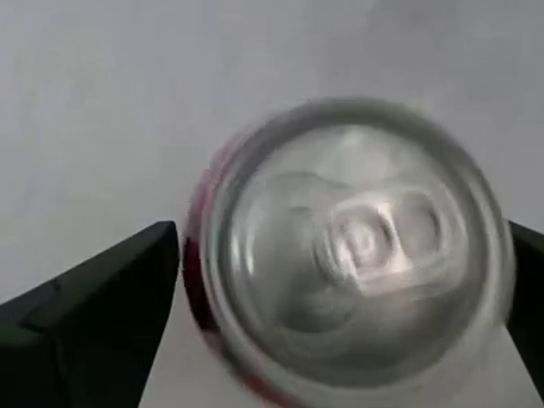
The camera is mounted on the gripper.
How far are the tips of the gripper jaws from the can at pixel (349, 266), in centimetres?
Roughly 2.1 centimetres.
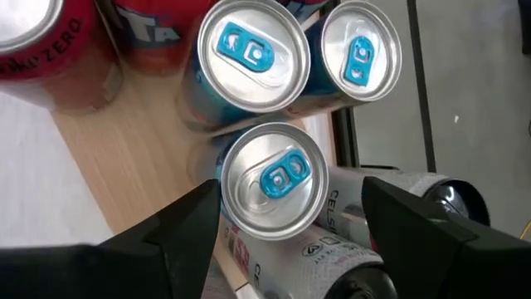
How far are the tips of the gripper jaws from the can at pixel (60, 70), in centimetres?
Roughly 11.2 centimetres.
